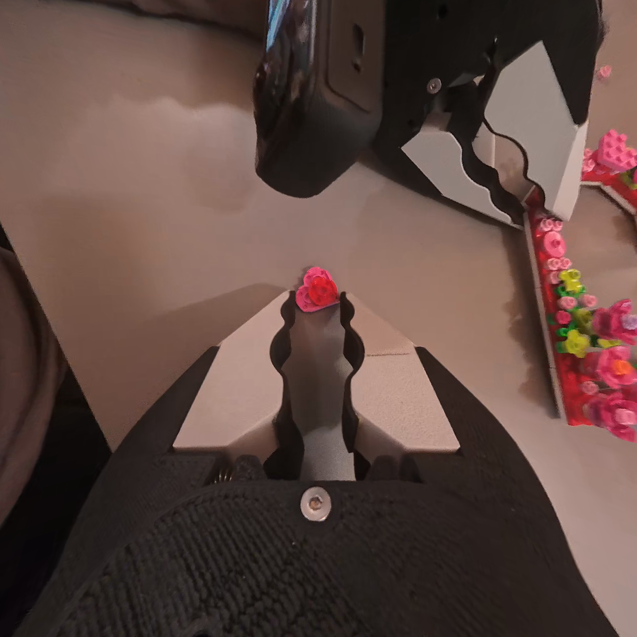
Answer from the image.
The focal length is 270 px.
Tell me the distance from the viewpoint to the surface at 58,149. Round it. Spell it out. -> fifteen centimetres
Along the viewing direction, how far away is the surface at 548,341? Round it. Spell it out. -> sixteen centimetres
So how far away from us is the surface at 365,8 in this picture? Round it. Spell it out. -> six centimetres
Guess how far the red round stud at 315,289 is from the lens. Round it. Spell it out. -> fifteen centimetres
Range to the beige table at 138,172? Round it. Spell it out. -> sixteen centimetres
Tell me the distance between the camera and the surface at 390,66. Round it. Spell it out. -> twelve centimetres
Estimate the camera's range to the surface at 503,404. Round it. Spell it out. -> sixteen centimetres
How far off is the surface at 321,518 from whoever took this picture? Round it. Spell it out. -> five centimetres
